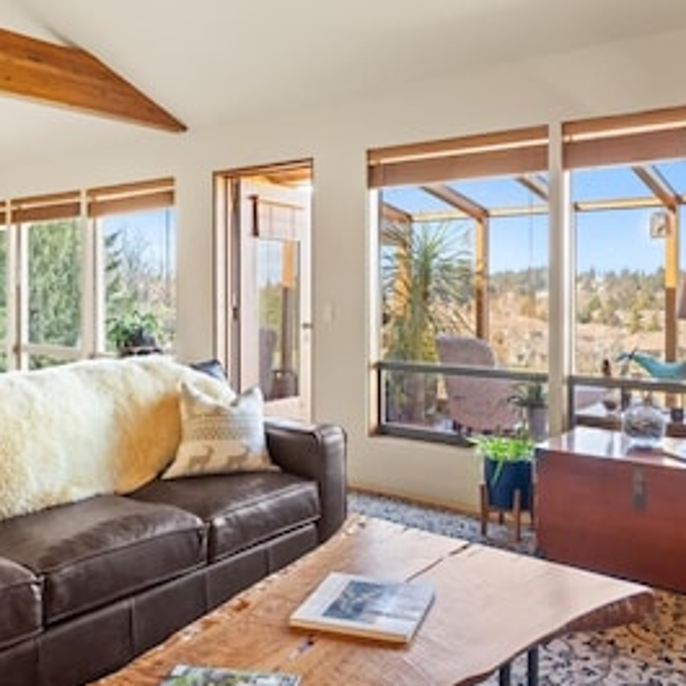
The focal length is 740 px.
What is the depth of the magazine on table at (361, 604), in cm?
169.5
